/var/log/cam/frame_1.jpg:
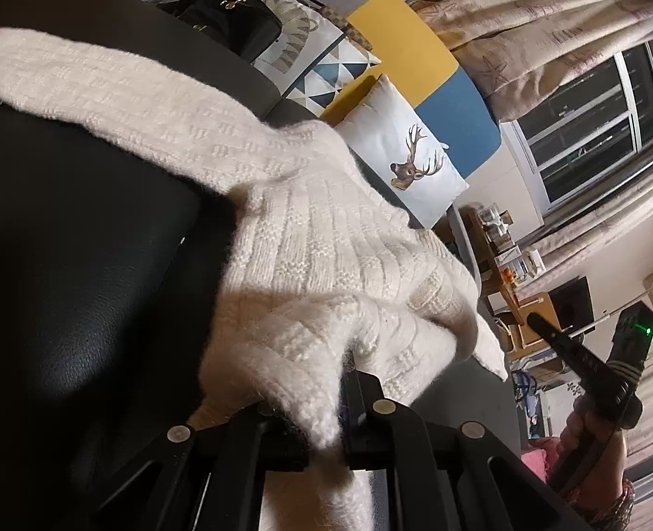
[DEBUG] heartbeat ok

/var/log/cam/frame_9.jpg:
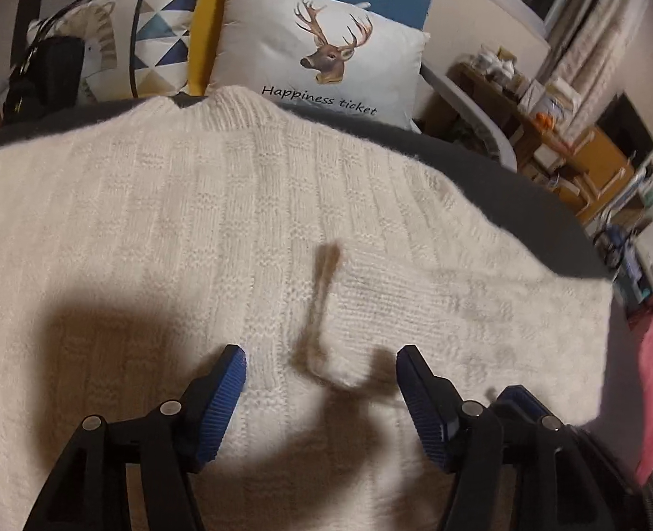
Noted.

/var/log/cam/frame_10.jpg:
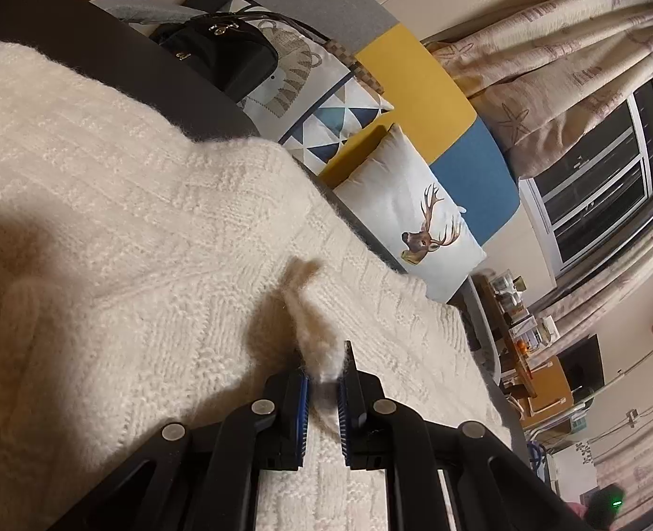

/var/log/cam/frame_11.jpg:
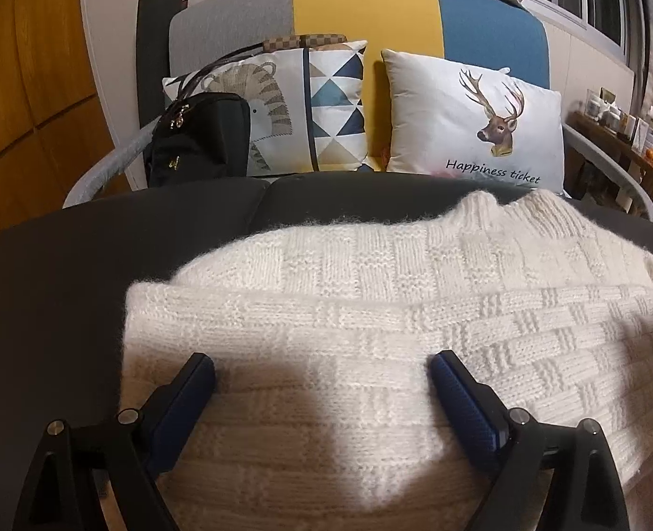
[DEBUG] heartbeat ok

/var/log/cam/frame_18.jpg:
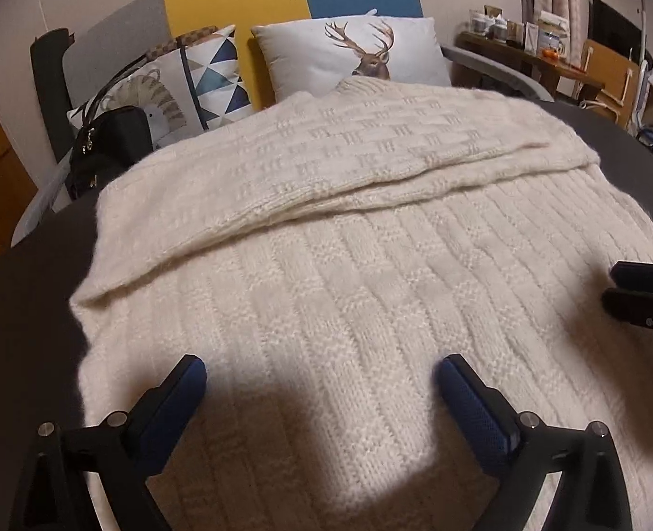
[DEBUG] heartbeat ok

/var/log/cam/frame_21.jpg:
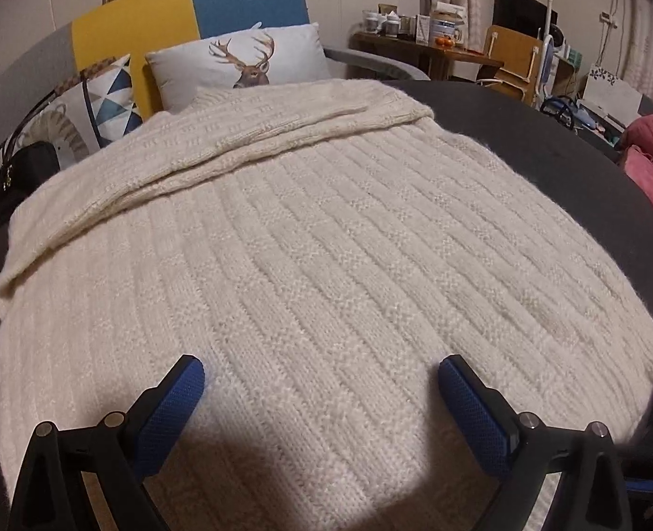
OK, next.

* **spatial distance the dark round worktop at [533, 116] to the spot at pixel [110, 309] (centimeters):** 69.1
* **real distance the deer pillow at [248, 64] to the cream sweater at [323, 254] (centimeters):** 73.0
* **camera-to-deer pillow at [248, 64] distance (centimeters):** 61.7
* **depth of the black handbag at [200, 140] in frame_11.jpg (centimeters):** 49.5
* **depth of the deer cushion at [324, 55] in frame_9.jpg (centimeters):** 49.4
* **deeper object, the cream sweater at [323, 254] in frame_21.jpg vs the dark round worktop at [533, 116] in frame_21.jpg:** dark round worktop
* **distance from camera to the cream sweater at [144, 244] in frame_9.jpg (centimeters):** 12.4
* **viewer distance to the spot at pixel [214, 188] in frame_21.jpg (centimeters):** 20.0
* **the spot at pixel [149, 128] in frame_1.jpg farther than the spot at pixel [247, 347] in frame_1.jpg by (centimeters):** 6.4
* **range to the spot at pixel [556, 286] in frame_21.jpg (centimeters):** 13.3
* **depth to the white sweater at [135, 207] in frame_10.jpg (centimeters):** 9.3
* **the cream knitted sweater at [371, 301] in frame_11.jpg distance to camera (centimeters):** 13.7
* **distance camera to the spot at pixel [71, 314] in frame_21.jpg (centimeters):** 12.5
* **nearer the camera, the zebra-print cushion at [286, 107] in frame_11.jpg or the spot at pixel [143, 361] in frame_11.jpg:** spot at pixel [143, 361] in frame_11.jpg
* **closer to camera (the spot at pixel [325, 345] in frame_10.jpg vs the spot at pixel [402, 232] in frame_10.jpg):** spot at pixel [325, 345] in frame_10.jpg
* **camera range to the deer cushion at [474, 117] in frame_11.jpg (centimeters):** 51.8
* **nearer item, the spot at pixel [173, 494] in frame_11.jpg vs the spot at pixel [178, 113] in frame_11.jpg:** spot at pixel [173, 494] in frame_11.jpg
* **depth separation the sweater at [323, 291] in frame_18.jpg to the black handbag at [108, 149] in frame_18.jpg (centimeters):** 32.9
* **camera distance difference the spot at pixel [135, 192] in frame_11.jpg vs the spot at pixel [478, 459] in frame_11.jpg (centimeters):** 21.7
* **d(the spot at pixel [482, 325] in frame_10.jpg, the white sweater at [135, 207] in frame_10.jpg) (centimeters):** 87.7
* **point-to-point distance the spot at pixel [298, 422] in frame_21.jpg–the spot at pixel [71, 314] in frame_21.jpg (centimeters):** 15.0
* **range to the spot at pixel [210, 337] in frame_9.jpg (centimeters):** 11.3
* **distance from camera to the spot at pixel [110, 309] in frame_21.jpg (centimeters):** 12.9
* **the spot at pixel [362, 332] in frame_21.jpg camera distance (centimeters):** 12.3
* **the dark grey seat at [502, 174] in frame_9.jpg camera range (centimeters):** 32.9
